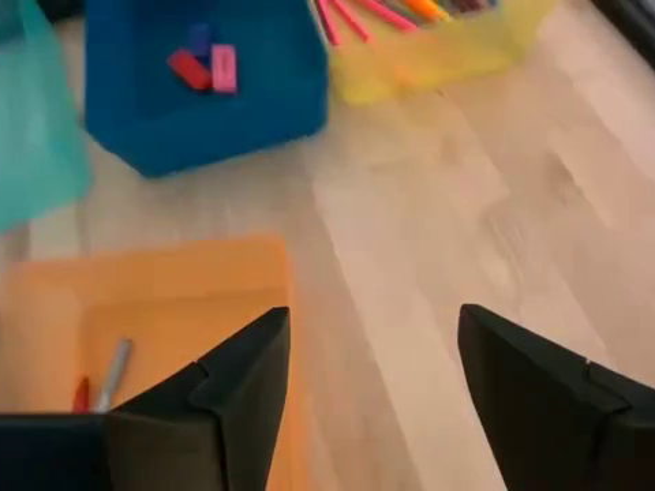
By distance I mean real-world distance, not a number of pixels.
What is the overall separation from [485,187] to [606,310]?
119 mm

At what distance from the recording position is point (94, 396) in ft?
0.995

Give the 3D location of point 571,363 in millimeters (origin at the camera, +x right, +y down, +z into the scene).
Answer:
(41, 20, 73)

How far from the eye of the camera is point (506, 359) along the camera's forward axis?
0.266 ft

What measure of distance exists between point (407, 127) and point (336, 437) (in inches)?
9.66

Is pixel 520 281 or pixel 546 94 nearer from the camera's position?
pixel 520 281

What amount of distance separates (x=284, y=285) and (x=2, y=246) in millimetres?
245

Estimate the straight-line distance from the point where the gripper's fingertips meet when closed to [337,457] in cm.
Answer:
19.6

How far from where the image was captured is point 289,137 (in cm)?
36.8

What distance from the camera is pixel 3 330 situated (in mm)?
332

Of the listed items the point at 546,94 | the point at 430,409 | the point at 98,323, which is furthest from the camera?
the point at 546,94

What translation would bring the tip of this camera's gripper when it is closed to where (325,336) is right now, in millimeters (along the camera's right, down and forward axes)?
(-13, 43, 194)

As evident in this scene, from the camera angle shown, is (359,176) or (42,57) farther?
(42,57)

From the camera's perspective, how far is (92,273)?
1.127 feet

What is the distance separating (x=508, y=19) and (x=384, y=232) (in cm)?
19.2

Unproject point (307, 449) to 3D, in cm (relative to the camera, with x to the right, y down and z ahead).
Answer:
(-1.2, 12.7, 27.4)

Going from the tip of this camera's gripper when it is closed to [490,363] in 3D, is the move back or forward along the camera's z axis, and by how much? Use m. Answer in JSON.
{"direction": "back", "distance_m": 0.021}

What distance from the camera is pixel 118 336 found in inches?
12.60

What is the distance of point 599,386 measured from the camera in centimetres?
6.5

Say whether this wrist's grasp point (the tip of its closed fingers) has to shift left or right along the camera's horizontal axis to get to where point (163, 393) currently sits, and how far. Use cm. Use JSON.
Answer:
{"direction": "left", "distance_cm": 3.5}

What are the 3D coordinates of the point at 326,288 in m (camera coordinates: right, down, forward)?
(0.000, 0.031, 0.318)

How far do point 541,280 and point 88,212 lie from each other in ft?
1.175

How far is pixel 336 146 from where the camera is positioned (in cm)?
36.9

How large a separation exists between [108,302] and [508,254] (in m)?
0.296

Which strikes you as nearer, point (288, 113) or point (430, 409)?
point (430, 409)

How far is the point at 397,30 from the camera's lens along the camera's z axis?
0.416 meters

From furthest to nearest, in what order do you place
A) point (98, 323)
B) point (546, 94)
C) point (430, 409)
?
point (546, 94) > point (98, 323) > point (430, 409)
